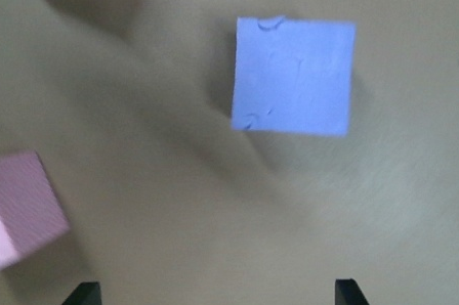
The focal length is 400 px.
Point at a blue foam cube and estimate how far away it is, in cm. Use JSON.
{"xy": [294, 62], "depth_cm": 20.7}
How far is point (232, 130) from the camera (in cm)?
27.0
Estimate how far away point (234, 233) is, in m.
0.276
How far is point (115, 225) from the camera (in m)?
0.279
